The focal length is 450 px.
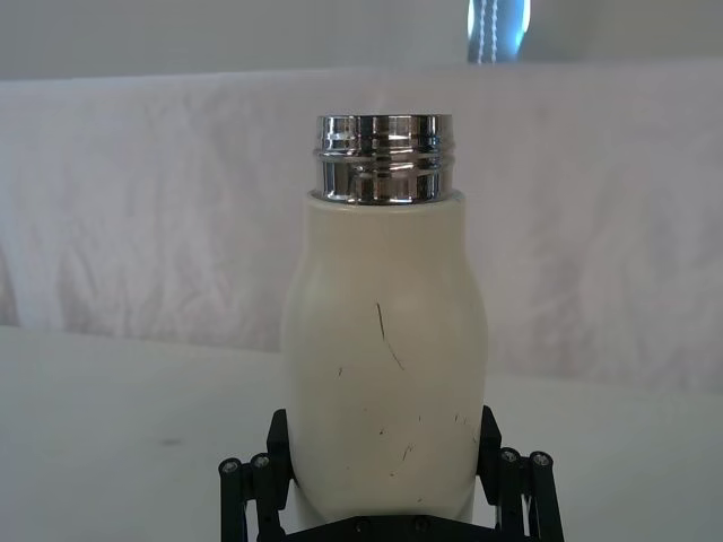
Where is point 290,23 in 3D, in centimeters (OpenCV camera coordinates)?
(-11.9, -40.6, 70.3)

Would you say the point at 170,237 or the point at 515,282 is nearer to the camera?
the point at 515,282

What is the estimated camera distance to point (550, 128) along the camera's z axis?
44.4 centimetres

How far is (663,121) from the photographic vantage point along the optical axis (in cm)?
42.4

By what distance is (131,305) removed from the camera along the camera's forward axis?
61.3 cm

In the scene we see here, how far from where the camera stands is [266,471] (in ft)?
0.485

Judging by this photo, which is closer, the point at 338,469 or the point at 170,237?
the point at 338,469

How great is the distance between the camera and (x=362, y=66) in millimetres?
698

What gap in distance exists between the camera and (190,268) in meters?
0.576

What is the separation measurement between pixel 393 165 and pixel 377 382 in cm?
5.9

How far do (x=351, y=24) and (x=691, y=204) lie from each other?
53.2 cm

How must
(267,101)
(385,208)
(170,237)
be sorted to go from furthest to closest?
1. (170,237)
2. (267,101)
3. (385,208)

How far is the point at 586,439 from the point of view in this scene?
360 mm

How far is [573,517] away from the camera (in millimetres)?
288

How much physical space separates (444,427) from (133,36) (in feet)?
2.874

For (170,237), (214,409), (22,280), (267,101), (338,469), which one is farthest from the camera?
(22,280)

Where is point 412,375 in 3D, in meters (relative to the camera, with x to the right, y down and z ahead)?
(0.013, 0.027, 0.125)

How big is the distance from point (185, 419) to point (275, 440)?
28.0cm

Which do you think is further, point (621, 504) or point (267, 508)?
point (621, 504)

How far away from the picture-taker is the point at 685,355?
1.585ft

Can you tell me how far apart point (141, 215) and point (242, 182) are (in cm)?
15.0

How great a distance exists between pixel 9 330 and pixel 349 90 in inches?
21.17

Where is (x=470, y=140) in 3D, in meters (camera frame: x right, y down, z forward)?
(0.109, -0.143, 0.462)
